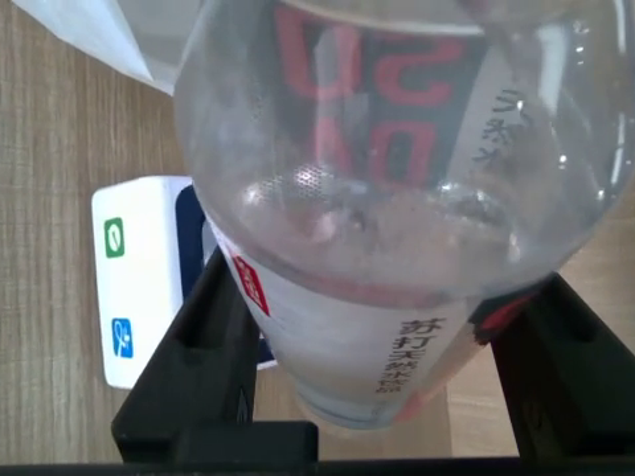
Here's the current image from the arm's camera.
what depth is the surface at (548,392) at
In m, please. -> 0.07 m
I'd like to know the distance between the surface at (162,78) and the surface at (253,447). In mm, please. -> 166 mm
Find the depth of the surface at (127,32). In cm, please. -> 17 cm
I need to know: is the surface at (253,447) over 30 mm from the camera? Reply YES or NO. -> YES
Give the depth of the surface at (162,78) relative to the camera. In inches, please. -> 7 in
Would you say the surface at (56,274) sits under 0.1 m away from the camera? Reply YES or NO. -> NO
